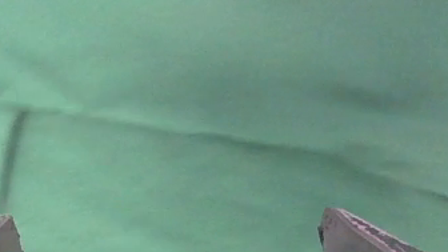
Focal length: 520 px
- Give the along-axis distance from the fingertip plane to the green cloth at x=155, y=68. Tell me briefly.
- Looks like 11.8 cm.
- How far should the hand move laterally to line up with the green cloth? Answer in a sentence.
- That's 0.9 cm left.
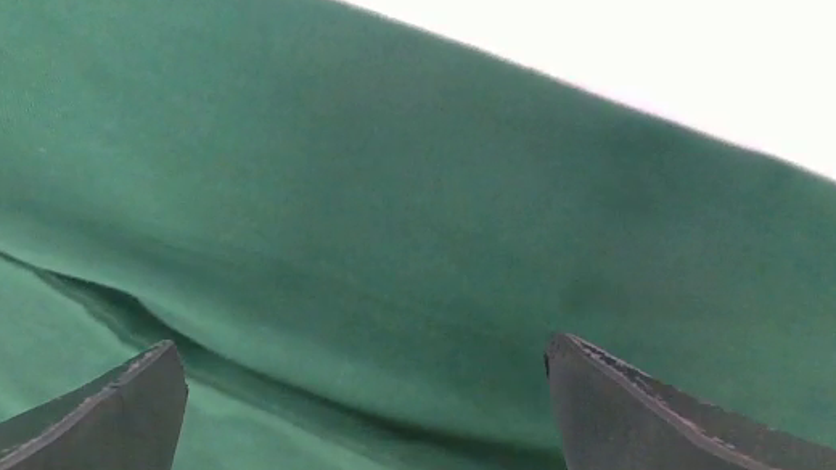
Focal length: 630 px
- Give the along-axis distance from the fingertip plane to the green cloth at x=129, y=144. Tell me briefly.
- Looks like 7.8 cm.
- How far should the hand move laterally to line up with the green cloth? Answer in a sentence.
- That's 7.6 cm left.
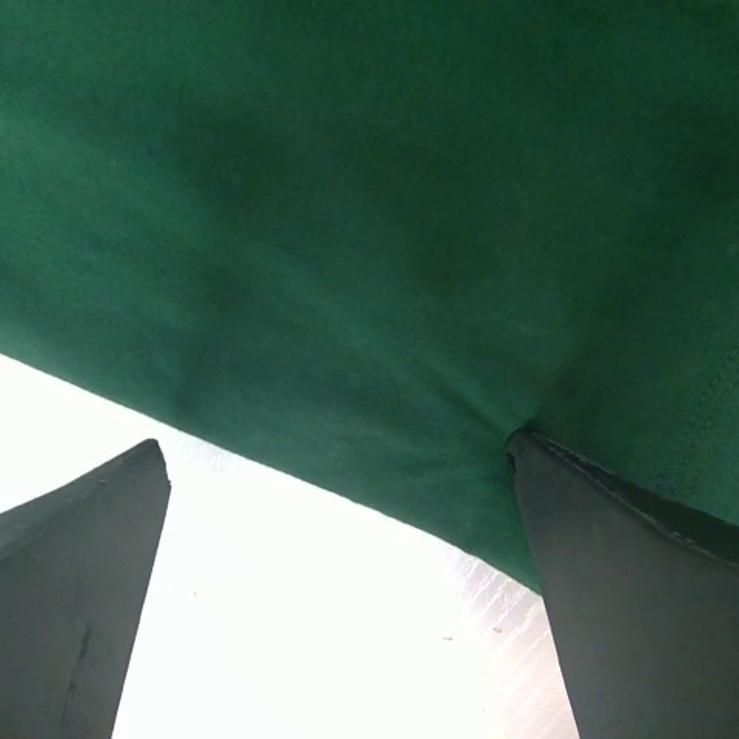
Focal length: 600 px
- Give the along-axis distance from the fingertip plane to the green cloth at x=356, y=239. Tell me briefly.
- Looks like 3.5 cm.
- How far should the hand move laterally to line up with the green cloth? Answer in a sentence.
- That's 0.4 cm right.
